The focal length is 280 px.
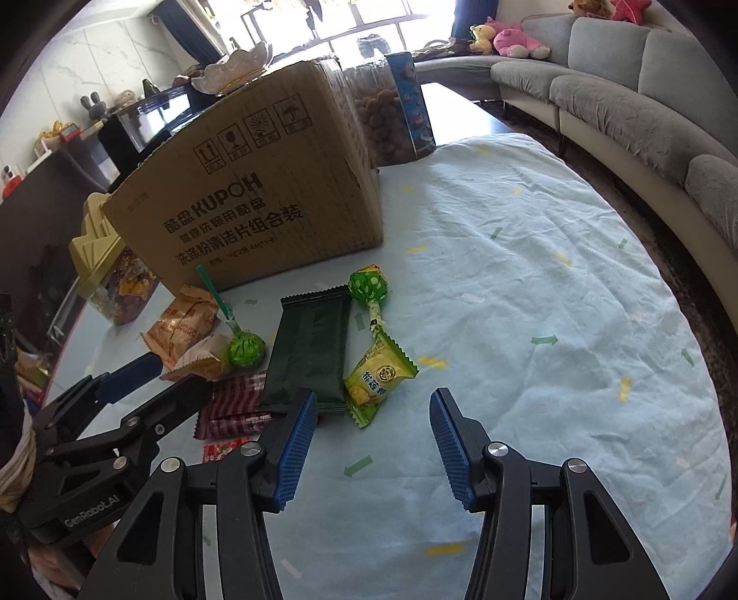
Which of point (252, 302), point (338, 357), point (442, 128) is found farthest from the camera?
point (442, 128)

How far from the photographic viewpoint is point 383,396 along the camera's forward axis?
0.138 meters

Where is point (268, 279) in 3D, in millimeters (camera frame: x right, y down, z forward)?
(-93, -34, 241)

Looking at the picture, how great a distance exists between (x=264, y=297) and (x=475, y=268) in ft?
0.550

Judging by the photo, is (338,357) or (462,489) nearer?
(462,489)

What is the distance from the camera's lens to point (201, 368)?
0.149 meters

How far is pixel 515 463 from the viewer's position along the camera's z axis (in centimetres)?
6.7

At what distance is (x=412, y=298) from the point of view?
0.179 meters

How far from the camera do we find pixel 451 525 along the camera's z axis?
96mm

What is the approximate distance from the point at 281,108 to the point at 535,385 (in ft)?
0.669

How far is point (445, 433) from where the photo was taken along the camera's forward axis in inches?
3.76

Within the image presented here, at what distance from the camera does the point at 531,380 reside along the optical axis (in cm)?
12.4

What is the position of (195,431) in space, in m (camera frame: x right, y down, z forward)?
(-0.119, 0.076, 0.152)

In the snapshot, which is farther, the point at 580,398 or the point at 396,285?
the point at 396,285

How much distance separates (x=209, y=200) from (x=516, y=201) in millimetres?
247

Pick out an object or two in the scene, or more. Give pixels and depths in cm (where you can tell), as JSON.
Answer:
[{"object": "open cardboard box", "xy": [258, 199], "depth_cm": 17.6}, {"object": "dark green bar", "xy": [309, 351], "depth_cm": 16.0}, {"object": "tall snack canister", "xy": [392, 116], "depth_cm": 26.0}, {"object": "yellow-green candy", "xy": [376, 379], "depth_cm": 13.4}, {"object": "grey sofa", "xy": [623, 102]}]

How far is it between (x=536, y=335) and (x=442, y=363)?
55 millimetres

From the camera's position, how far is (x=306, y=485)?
126 millimetres
